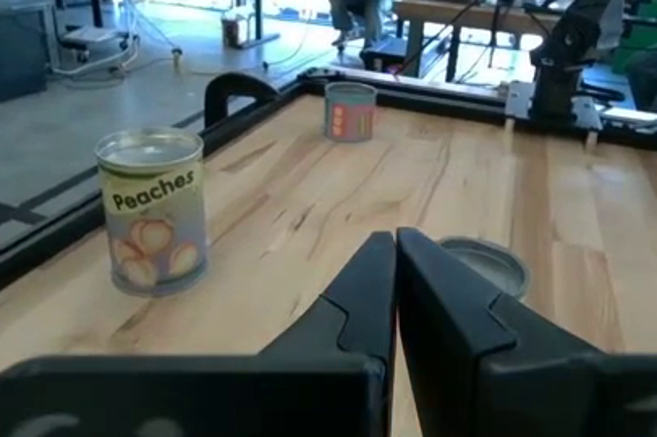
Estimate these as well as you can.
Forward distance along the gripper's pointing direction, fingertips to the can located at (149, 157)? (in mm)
220 mm forward.
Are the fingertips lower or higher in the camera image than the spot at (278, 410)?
The fingertips are higher in the camera image.
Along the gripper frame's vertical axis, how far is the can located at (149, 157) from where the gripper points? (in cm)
Move the gripper 5.8 cm down.
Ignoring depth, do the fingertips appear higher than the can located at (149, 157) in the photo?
No.
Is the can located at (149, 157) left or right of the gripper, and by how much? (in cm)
That's 13.5 cm left.
